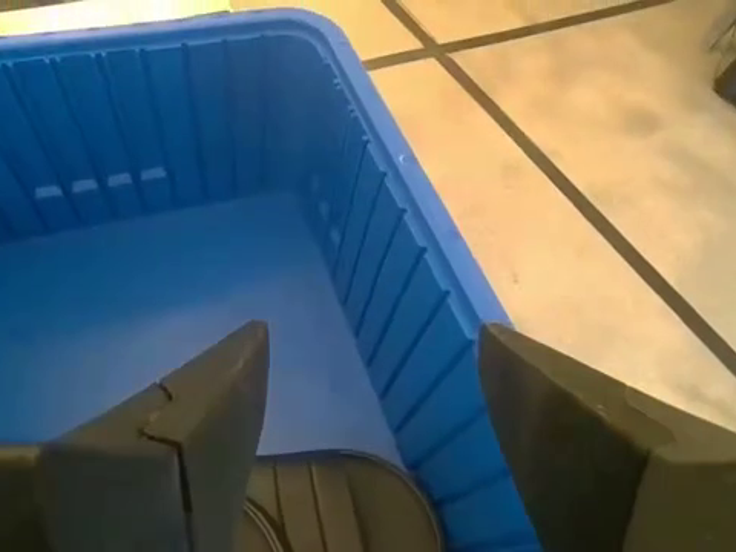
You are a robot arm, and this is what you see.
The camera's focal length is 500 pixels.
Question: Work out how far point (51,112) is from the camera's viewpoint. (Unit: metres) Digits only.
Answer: 0.378

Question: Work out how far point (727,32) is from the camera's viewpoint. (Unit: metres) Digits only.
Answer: 2.595

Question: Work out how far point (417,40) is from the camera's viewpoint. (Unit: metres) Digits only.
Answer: 2.332

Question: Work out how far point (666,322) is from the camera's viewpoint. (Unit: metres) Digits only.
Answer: 1.657

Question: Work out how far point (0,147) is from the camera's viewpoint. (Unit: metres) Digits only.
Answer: 0.383

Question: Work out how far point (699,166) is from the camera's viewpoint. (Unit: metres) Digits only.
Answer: 2.128

